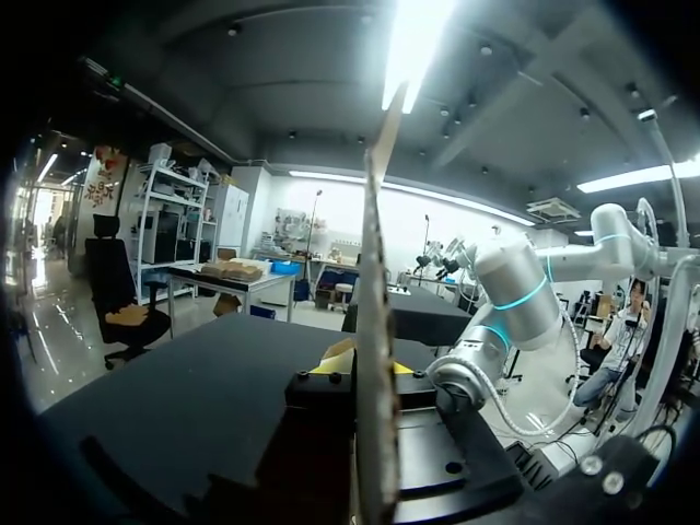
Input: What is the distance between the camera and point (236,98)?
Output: Approx. 257.5 centimetres.
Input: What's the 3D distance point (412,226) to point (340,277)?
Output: Approx. 193.0 centimetres.
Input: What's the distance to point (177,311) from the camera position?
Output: Approx. 218.3 centimetres.
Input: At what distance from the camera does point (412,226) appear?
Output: Approx. 484.3 centimetres.
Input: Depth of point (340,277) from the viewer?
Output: Approx. 428.3 centimetres.
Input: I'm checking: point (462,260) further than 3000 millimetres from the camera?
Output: No.
